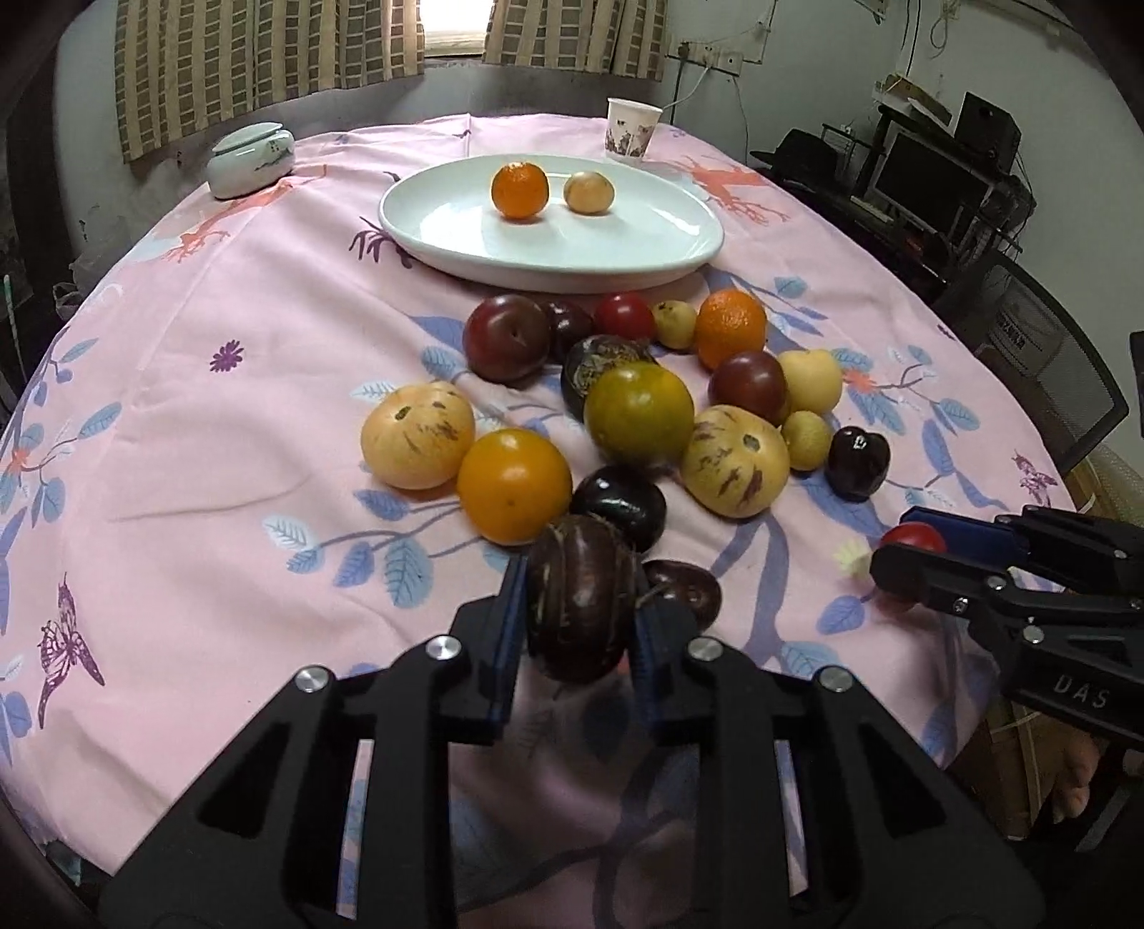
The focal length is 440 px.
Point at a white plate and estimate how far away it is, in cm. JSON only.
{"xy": [457, 236], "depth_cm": 28.0}
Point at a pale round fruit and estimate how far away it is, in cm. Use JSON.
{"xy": [587, 192], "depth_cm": 31.0}
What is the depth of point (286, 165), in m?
0.408
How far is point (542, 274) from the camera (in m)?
0.215
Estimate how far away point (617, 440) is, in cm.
14.6
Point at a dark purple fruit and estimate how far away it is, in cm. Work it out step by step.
Position in the image: (581, 597)
Edge pixels: (526, 598), (637, 600)
Span in the image = sqrt((637 - 526)^2 + (600 - 598)^2) = 111 px
True span ≈ 2.5 cm
Depth = focal length * true span / span in the image = 440 * 2.5 / 111 = 9.9 cm
